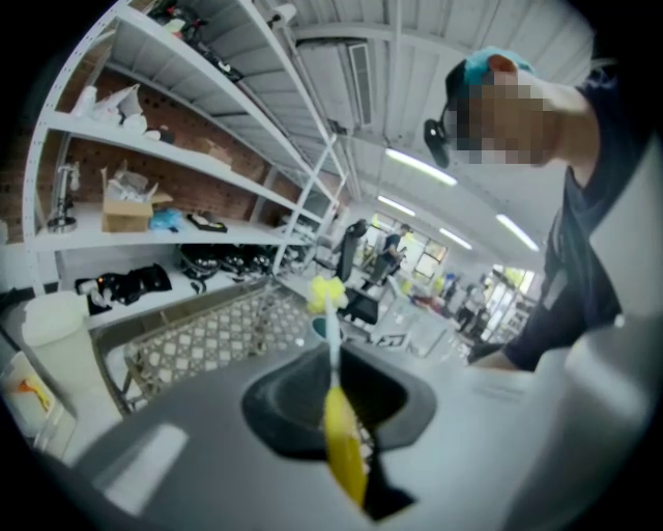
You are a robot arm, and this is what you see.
<question>Where along the depth axis is the point at (213, 276), counting from the camera? (Unit: feet) Digits only.</question>
<answer>3.8</answer>
<question>Is the point at (221, 299) or the point at (262, 311) the nearer one?</question>
<answer>point at (221, 299)</answer>
<question>Please give distance of the point at (473, 257) from the point at (352, 213). (Unit: feet) Digits only.</question>
<answer>16.3</answer>
